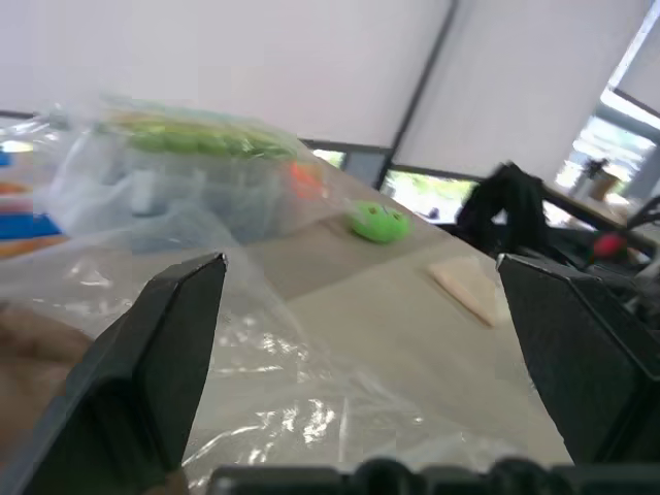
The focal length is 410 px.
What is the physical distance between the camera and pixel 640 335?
0.214 ft

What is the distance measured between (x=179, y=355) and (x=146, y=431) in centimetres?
1.3

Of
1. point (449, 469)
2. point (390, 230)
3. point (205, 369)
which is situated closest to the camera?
point (449, 469)

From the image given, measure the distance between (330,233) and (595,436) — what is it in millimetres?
501

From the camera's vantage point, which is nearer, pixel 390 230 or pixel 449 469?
pixel 449 469

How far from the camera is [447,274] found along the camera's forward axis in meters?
0.55

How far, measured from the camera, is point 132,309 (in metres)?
0.07

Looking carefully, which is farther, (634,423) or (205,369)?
(205,369)

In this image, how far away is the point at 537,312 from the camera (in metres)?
0.09

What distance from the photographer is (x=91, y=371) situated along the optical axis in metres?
0.06

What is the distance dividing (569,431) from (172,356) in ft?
0.24

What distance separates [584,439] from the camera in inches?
2.84

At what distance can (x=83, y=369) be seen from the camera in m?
0.06

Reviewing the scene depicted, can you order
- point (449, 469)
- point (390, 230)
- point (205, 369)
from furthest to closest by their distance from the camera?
point (390, 230) > point (205, 369) > point (449, 469)

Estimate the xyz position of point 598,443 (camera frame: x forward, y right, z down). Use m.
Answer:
(0.069, 0.046, 0.033)

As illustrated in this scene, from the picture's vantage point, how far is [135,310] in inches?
2.78

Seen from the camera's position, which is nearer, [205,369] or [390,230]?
[205,369]

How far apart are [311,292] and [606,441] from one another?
0.35 metres

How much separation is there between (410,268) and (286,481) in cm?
50.8

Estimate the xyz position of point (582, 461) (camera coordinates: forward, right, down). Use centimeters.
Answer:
(7.2, 4.5, 3.8)

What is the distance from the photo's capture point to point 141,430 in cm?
6.4

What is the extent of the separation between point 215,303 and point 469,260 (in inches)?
22.85

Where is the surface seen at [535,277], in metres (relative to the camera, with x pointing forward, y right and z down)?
(0.090, 0.046, 0.006)
